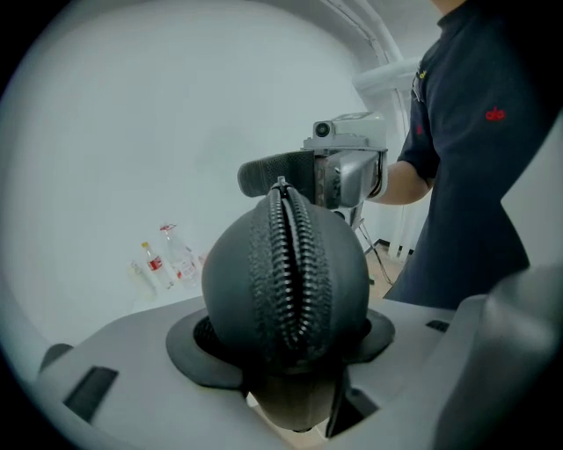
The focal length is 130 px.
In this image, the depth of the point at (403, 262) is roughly 275.4 centimetres.
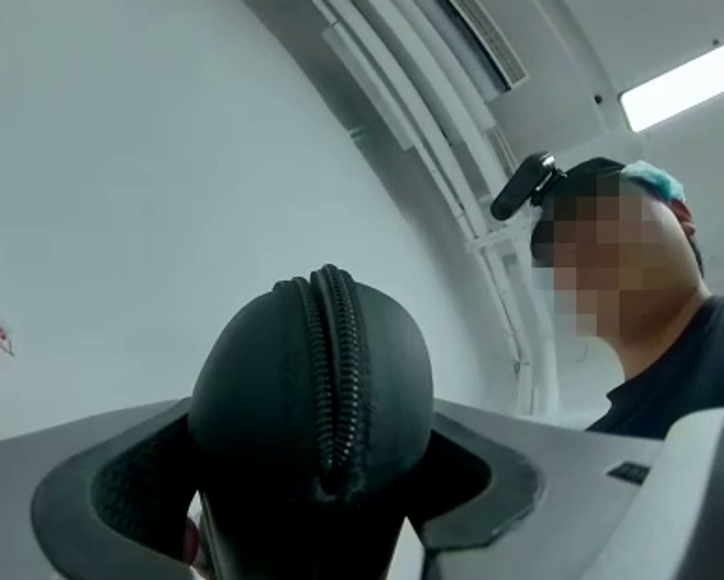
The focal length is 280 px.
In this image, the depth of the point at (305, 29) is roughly 148.8 centimetres.
